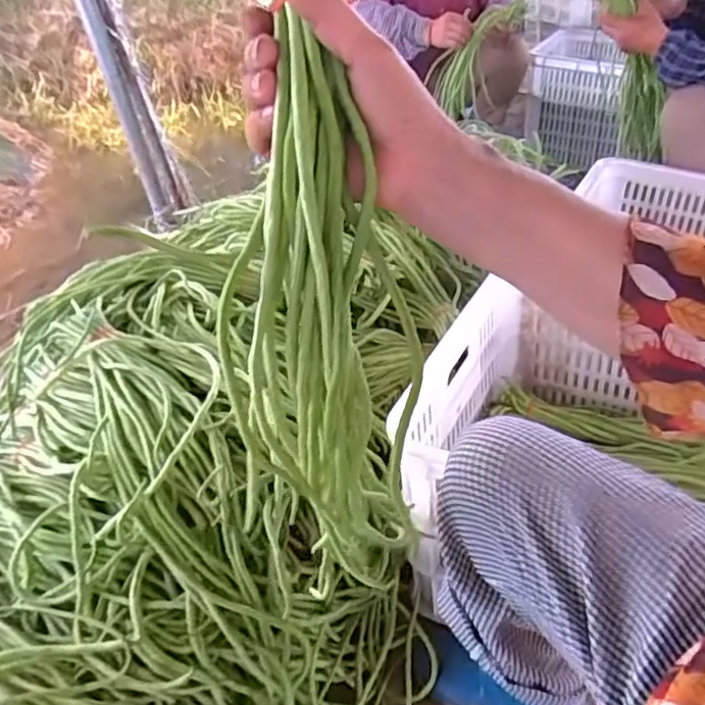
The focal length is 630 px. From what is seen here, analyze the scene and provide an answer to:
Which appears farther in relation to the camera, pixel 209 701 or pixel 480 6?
pixel 480 6

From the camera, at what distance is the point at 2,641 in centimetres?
68.0

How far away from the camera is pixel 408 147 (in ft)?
1.052

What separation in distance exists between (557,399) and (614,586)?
2.159ft

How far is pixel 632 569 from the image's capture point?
0.389 metres

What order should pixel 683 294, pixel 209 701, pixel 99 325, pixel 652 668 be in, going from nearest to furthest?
pixel 683 294, pixel 652 668, pixel 209 701, pixel 99 325

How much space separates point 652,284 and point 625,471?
0.632 ft

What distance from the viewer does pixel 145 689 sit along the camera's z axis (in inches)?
25.26

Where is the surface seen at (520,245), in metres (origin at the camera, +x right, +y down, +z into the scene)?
(0.091, -0.058, 0.325)

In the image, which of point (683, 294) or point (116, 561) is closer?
point (683, 294)

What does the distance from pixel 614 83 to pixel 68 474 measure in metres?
1.601

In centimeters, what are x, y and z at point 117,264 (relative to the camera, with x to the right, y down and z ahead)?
(-30.1, -11.8, 90.0)

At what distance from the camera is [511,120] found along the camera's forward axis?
90.96 inches

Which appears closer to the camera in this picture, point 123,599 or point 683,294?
point 683,294

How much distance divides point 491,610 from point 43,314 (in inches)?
27.33

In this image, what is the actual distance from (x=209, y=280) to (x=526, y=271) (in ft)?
2.094

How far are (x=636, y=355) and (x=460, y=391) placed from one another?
513 millimetres

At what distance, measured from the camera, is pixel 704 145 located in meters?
1.140

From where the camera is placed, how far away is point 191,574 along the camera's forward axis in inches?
26.58

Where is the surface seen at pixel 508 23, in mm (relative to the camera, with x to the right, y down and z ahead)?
(387, -801, 1482)

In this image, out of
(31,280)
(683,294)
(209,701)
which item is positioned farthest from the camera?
(31,280)

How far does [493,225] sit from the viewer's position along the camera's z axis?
32.4 cm

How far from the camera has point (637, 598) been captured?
37.9 centimetres
